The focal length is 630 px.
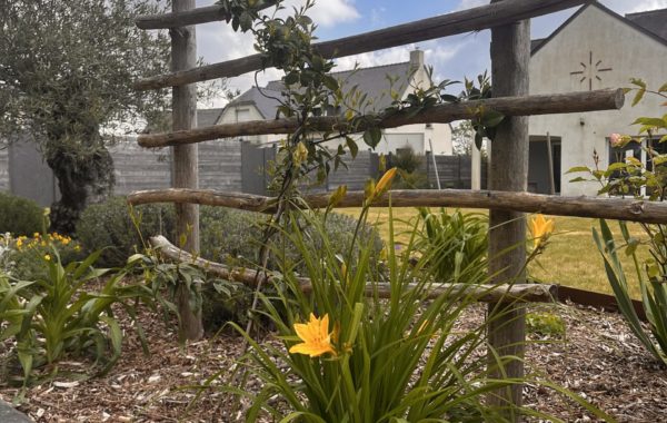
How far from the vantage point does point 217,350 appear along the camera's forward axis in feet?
10.6

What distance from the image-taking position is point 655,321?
2758 mm

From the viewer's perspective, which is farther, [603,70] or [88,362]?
[603,70]

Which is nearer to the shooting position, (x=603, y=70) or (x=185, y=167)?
(x=185, y=167)

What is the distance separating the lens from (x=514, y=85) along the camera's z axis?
7.23 ft

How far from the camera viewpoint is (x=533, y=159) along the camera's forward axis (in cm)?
1883

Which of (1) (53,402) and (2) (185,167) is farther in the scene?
(2) (185,167)

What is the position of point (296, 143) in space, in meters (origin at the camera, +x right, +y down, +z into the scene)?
(-0.16, -0.29, 2.68)

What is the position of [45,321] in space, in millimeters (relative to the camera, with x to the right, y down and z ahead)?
(-1347, 511, 2957)

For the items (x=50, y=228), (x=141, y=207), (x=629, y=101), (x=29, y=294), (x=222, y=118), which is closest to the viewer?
(x=29, y=294)

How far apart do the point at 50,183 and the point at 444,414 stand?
39.5 ft

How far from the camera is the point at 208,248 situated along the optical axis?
4223 mm

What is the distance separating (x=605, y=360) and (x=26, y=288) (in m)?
2.93

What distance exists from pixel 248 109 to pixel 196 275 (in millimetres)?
28553

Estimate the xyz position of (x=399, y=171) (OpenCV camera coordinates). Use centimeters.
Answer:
(22, -13, 208)

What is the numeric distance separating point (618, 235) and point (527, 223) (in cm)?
736

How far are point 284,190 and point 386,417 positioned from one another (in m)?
1.15

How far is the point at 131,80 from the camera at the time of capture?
724 cm

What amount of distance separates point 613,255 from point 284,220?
1379 mm

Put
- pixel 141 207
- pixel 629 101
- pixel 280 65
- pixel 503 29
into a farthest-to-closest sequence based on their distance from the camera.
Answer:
pixel 629 101
pixel 141 207
pixel 280 65
pixel 503 29

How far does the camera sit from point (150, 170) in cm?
1354

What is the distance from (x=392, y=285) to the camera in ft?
5.63

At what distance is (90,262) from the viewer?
3.03 m
